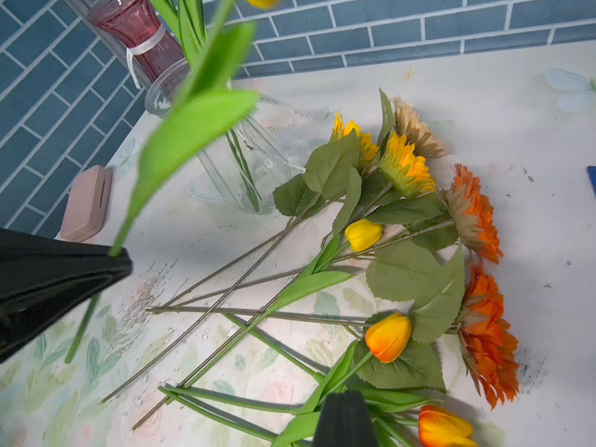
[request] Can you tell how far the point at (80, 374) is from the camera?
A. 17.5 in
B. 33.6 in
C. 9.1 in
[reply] A
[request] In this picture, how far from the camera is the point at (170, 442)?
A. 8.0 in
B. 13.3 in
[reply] B
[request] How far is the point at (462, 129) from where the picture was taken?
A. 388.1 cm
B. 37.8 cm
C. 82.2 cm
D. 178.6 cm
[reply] B
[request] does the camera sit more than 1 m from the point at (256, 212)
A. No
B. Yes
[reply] A
